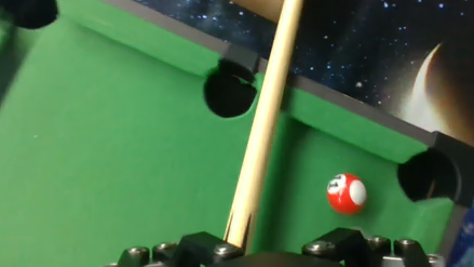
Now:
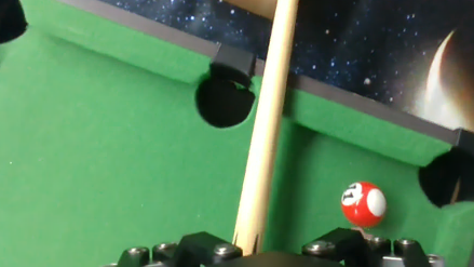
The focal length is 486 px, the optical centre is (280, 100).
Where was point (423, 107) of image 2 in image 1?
[408, 112]
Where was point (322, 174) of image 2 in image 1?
[312, 164]
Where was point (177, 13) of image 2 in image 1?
[191, 11]
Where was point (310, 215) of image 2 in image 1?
[299, 200]
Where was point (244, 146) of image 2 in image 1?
[244, 136]
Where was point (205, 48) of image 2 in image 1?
[215, 45]
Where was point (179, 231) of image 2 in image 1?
[182, 206]
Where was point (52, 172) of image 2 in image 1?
[72, 146]
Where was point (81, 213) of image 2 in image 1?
[96, 184]
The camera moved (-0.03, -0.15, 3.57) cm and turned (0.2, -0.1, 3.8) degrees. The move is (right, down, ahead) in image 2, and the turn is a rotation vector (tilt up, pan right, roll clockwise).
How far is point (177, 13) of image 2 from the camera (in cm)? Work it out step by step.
Match in image 1: (191, 11)
Lens distortion: small
With the camera's turn undone = (191, 11) rotated by (-0.2, 0.1, -3.8) degrees = (186, 19)
Parallax in x = 186 - 177 = 9 px, too small to triangulate
Estimated depth ≈ 35.6 cm
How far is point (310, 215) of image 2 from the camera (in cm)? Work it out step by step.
Match in image 1: (299, 200)
Lens distortion: small
With the camera's turn undone = (299, 200) rotated by (-0.2, 0.1, -3.8) degrees = (307, 200)
Parallax in y = 200 - 215 = -15 px
Pixels from centre = 200 - 100 = 100 px
Depth = (focal length * move down - pixels from centre * move ahead) / parallax = (486 * (-0.15) - 100 * 3.57) / (-15) = (-72.9 - 357) / (-15) = -429.9 / (-15) = 28.7 cm
